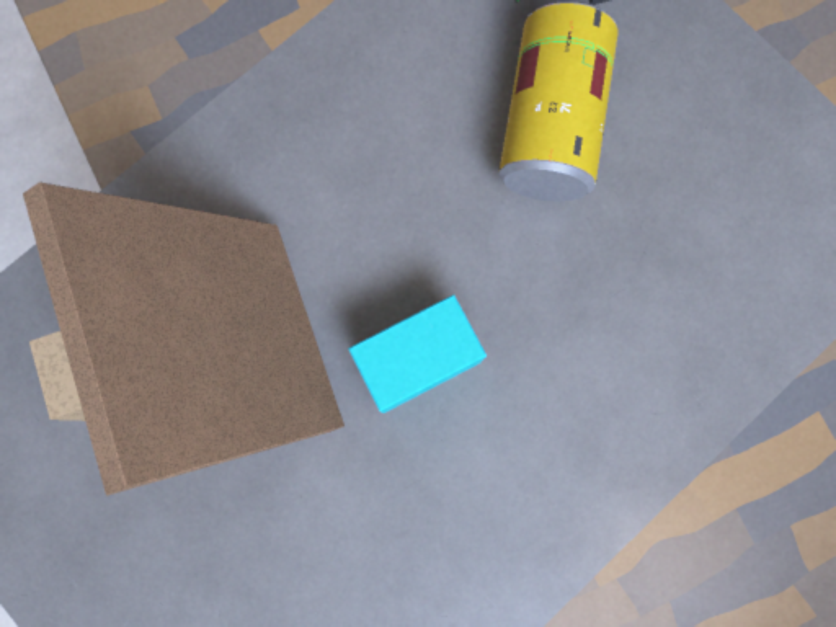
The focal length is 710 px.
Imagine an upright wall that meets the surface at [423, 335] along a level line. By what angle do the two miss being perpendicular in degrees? 0
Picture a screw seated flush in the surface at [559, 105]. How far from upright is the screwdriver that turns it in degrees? 6
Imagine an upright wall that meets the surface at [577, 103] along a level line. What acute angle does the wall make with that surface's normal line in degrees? 14
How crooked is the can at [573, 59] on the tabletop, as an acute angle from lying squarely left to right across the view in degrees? 80
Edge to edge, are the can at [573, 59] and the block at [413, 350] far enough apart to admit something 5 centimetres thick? yes
